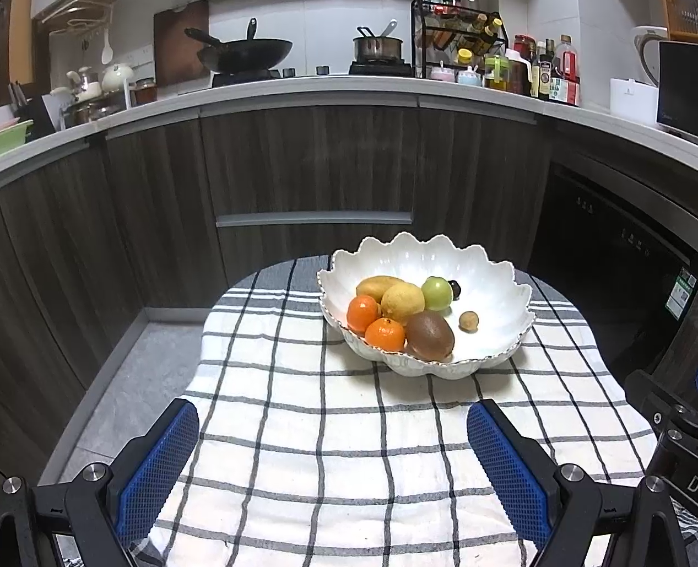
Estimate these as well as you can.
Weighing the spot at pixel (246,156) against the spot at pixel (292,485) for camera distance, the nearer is the spot at pixel (292,485).
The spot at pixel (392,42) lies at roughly 89 centimeters from the camera.
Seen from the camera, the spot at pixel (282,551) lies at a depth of 20 centimeters.
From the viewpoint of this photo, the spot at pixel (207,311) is 115 centimeters away.
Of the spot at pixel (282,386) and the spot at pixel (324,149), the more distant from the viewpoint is the spot at pixel (324,149).
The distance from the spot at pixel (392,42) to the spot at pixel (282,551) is 123 centimeters.
